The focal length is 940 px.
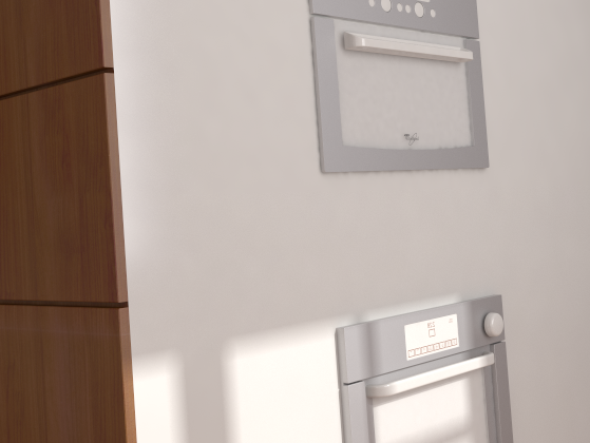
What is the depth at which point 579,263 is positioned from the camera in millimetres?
2706

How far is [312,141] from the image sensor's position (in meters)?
1.95

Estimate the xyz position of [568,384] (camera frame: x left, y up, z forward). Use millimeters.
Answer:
(-771, -460, 2624)

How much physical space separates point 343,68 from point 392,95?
17cm

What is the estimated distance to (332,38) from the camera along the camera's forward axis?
1.99 m

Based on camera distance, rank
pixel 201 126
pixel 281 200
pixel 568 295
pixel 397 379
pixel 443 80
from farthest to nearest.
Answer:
pixel 568 295
pixel 443 80
pixel 397 379
pixel 281 200
pixel 201 126

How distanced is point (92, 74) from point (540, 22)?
4.79ft

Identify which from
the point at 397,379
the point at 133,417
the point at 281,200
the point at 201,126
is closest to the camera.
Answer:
the point at 133,417

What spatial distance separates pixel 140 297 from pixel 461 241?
3.11 ft

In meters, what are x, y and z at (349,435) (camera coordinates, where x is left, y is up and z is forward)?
(-0.11, -0.44, 1.96)

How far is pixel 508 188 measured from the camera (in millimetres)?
2457

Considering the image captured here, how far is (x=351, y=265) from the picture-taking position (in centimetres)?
202

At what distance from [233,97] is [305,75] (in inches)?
8.2

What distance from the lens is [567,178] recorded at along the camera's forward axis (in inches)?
105

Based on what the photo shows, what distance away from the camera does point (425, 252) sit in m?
2.20

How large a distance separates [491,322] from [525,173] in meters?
0.47

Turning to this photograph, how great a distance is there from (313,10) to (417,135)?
42 centimetres

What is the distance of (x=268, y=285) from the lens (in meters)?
1.85

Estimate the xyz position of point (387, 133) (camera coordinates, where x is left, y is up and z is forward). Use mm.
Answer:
(-211, 200, 2107)

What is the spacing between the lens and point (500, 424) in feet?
7.67

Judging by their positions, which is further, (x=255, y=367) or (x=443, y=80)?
(x=443, y=80)

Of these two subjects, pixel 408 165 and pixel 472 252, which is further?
pixel 472 252

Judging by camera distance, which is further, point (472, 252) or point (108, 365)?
point (472, 252)
